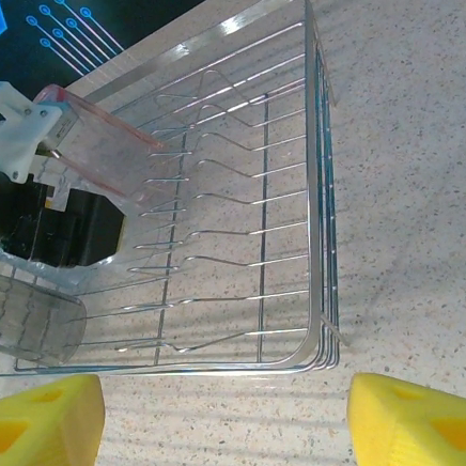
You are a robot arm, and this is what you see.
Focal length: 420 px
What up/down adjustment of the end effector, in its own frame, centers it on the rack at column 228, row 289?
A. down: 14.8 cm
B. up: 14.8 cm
A
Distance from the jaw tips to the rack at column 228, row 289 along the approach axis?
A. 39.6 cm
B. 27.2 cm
B
